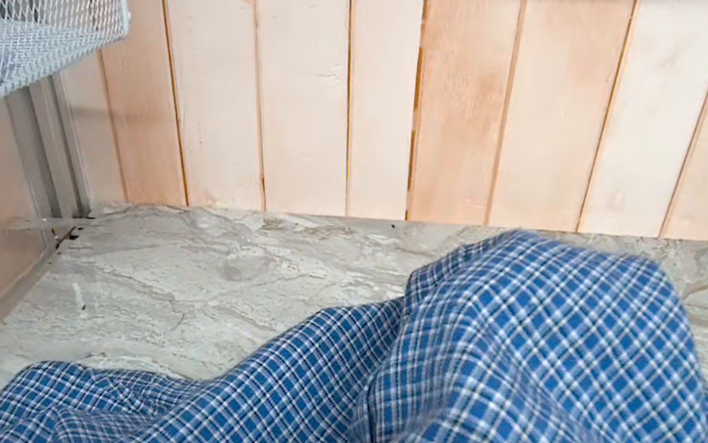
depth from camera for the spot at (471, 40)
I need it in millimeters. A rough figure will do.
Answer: 439 mm
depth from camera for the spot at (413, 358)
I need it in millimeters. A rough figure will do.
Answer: 170 mm
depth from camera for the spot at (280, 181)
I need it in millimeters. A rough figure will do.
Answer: 489 mm
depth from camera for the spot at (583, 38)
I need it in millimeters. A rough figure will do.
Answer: 433 mm
